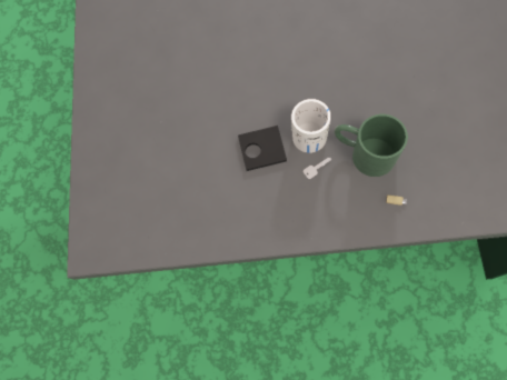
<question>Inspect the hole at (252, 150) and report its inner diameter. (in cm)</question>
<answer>3</answer>
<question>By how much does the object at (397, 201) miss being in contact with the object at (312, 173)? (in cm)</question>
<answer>11</answer>
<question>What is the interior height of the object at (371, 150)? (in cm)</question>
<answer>8</answer>
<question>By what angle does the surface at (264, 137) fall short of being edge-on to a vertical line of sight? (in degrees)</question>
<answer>90</answer>
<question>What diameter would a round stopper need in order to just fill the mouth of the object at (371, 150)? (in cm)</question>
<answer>7</answer>
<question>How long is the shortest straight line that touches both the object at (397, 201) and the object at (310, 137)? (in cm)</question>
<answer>14</answer>
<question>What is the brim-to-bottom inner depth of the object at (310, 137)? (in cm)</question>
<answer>7</answer>
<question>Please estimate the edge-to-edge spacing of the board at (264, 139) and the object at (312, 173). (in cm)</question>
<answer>3</answer>
